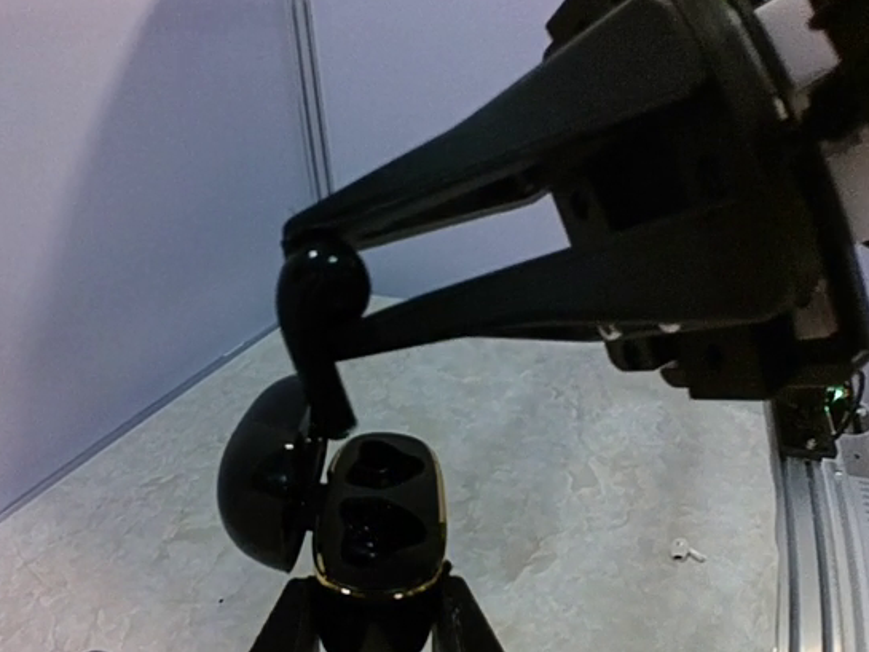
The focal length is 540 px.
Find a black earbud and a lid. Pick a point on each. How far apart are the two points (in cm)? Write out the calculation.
Black earbud: pixel (316, 311), depth ≈ 8.3 cm
Lid: pixel (263, 482), depth ≈ 8.0 cm
Difference across the image ≈ 2.8 cm
Depth difference = 8.3 - 8.0 = 0.3 cm
Total distance = sqrt(difference across the image^2 + depth difference^2) = sqrt(2.8^2 + 0.3^2) = 2.8 cm
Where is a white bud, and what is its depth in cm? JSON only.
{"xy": [686, 550], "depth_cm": 36.7}
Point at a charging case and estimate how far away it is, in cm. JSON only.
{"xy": [375, 530], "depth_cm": 8.9}
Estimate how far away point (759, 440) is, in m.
0.464
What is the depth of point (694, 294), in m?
0.076
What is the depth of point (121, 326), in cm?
64.7
